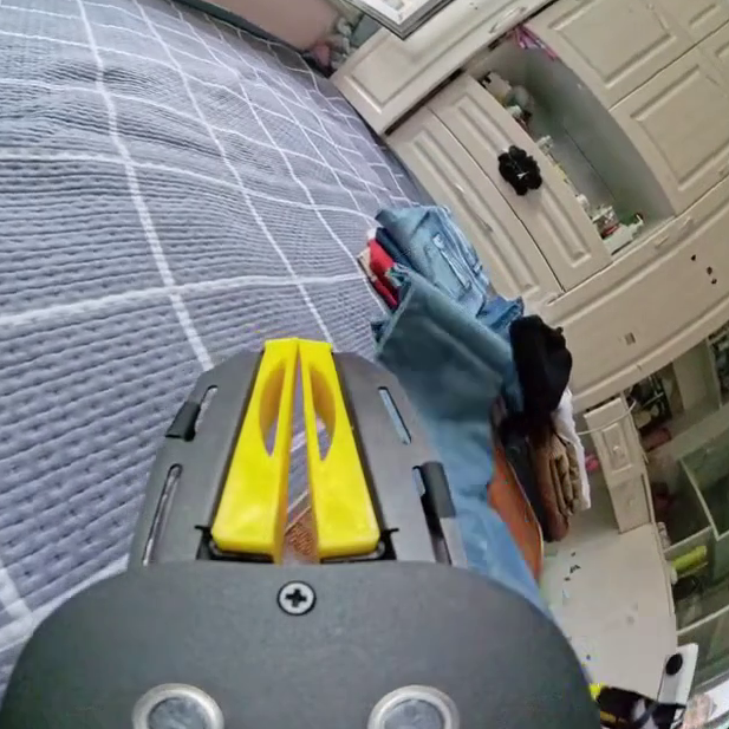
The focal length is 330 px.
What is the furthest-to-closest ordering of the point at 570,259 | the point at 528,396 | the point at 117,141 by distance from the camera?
the point at 570,259
the point at 528,396
the point at 117,141

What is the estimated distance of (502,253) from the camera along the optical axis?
1948 mm

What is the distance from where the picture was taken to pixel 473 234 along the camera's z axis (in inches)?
77.50

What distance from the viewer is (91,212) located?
30.3cm

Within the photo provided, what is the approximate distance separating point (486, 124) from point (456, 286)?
1.591 m

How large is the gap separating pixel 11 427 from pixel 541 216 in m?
2.323

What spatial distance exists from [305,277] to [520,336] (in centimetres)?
72.8

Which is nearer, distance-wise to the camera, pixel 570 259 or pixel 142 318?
pixel 142 318

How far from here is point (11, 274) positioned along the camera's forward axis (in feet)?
0.659

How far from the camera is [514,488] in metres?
1.108

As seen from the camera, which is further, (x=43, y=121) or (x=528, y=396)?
(x=528, y=396)

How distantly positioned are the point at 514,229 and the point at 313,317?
5.854 ft

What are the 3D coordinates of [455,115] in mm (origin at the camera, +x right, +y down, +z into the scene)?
(666, -1581, 1773)

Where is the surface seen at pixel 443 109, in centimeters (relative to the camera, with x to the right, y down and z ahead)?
(60.0, -164.5, 179.0)

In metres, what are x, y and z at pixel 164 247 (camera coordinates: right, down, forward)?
(-0.271, -0.162, 0.384)

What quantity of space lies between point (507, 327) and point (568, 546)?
2420 mm

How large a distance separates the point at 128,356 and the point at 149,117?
0.557m

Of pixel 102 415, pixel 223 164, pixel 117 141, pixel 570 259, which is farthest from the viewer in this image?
pixel 570 259

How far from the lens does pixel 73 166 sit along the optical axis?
29.5 cm

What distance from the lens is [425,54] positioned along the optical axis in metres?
1.616

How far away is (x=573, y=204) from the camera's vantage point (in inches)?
65.89

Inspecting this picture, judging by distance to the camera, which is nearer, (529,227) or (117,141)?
(117,141)

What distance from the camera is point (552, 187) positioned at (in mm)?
1693
